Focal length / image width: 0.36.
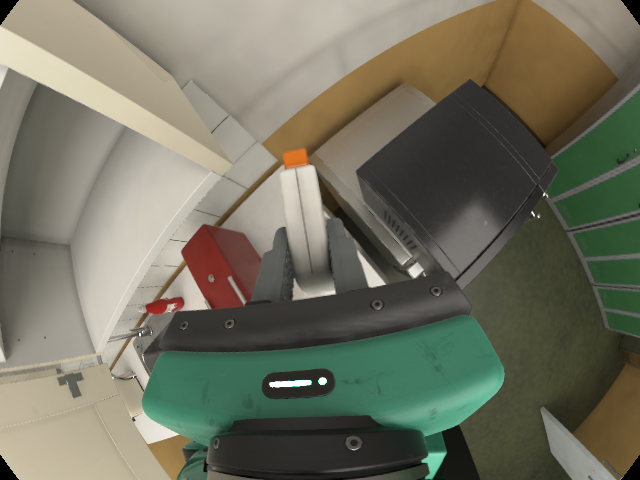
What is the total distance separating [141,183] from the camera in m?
0.25

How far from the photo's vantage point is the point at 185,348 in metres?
0.07

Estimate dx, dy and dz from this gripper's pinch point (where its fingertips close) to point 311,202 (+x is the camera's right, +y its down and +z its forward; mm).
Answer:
(2, -19, -26)

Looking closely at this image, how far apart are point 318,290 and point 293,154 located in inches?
3.66

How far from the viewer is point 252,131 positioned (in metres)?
0.59

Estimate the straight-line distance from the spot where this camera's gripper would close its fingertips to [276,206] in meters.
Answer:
0.64

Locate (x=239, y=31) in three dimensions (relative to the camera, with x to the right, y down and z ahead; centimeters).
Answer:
(-16.2, -41.9, 31.3)

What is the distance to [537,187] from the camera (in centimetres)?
38.2

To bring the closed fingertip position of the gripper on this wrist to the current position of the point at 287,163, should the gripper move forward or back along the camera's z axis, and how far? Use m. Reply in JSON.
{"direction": "back", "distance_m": 0.019}

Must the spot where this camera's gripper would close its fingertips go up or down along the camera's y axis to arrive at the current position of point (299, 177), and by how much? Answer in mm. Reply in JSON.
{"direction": "up", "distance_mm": 35}

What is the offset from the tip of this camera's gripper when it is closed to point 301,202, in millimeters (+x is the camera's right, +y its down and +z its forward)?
(-4, -19, -27)

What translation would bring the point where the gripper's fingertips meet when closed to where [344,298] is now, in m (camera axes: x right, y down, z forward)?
(0.015, 0.023, -0.089)

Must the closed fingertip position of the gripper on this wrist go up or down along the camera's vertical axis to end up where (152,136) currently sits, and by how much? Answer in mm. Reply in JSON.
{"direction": "up", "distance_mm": 76}

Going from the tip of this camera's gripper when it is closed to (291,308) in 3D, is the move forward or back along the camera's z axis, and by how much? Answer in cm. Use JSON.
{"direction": "back", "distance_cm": 8.9}

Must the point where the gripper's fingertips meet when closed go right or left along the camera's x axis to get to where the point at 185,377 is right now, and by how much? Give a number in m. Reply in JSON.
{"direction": "left", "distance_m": 0.034}

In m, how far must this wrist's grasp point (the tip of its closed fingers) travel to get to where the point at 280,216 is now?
0.62

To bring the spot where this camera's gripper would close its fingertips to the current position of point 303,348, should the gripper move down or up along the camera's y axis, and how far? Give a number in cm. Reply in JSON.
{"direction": "down", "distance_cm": 3.5}

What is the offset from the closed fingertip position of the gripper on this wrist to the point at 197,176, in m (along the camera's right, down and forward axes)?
(-0.124, -0.064, 0.053)

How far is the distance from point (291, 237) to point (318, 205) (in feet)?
0.08

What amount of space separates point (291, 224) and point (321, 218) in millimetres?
18
